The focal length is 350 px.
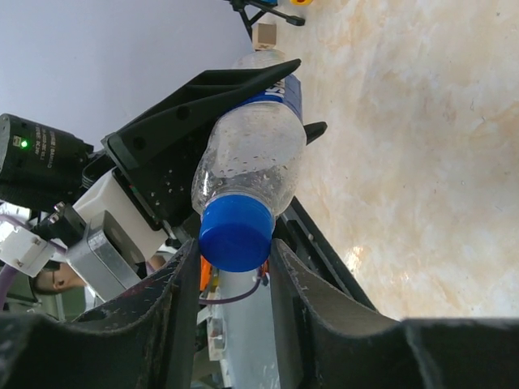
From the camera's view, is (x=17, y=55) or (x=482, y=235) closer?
(x=482, y=235)

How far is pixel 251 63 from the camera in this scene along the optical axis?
10.75 inches

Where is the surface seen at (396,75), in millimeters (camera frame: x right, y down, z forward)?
(107, -94, 278)

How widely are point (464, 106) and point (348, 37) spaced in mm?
167

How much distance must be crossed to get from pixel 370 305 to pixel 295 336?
25.5 centimetres

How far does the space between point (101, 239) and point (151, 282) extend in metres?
0.09

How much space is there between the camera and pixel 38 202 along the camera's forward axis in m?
0.24

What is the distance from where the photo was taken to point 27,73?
24.84 inches

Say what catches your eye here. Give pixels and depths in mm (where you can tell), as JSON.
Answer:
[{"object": "short clear bottle", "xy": [251, 154]}, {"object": "dark blue cap", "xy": [236, 233], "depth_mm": 135}]

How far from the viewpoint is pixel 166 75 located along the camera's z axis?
2.291 ft

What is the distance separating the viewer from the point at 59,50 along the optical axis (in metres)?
0.63

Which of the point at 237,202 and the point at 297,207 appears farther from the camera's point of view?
the point at 297,207

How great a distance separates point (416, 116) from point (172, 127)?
175 mm

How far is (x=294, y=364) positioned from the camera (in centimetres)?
8.4

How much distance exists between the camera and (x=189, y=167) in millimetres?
233

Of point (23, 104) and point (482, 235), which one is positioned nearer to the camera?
point (482, 235)

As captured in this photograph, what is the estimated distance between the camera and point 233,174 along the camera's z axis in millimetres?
164

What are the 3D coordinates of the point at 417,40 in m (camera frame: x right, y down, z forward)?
(0.114, -0.111, 0.257)
